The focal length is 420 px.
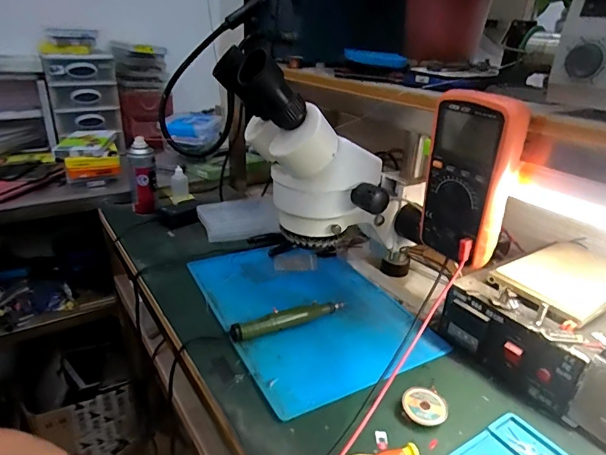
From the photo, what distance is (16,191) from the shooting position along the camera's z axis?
836 millimetres

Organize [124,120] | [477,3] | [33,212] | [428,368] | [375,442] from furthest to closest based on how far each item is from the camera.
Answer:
1. [124,120]
2. [33,212]
3. [477,3]
4. [428,368]
5. [375,442]

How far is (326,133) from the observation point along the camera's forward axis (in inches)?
17.13

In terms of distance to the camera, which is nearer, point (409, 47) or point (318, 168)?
point (318, 168)

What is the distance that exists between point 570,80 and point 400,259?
0.341m

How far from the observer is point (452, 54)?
73.6 cm

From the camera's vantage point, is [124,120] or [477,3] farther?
[124,120]

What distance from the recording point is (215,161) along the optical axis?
41.17 inches

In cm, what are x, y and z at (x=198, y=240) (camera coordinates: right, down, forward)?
(-19.5, 2.5, 78.9)

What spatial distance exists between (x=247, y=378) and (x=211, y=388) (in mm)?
41

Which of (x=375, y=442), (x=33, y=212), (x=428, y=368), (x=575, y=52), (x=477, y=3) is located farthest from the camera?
(x=33, y=212)

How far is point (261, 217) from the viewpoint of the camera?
32.29 inches

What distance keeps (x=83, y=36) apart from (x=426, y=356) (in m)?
0.962

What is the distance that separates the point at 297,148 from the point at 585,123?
10.58 inches

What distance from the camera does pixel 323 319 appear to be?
23.13 inches

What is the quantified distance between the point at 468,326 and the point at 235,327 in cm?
28.4

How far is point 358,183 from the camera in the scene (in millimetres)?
494

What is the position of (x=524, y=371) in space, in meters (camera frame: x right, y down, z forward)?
(0.241, 0.156, 0.462)

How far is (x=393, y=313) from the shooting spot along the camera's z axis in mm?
601

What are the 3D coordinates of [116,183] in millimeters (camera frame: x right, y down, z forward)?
(-409, -97, 928)

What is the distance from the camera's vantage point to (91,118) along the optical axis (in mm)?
1057

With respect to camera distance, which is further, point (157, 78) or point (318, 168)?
point (157, 78)

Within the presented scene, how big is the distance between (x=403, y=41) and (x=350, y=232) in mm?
347
